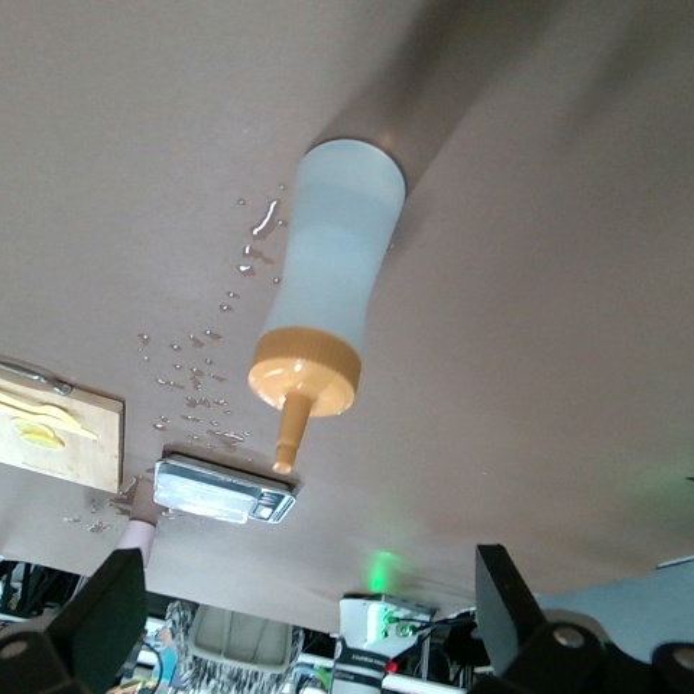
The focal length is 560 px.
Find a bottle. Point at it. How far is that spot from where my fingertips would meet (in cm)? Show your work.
Where the fingertips would meet: pixel (312, 553), depth ≈ 16.4 cm
Bottle: pixel (350, 191), depth ≈ 31.6 cm
Ahead = object depth - fingertip depth = 31.6 - 16.4 = 15.2 cm
Right of the fingertips ≈ 1.2 cm
Down from the fingertips ≈ -14.9 cm
Straight-line distance = √(ahead² + right² + down²) = √(15.2² + 1.2² + (-14.9)²) = 21.3 cm
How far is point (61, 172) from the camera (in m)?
0.39
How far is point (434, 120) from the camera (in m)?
0.32
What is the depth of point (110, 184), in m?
0.40
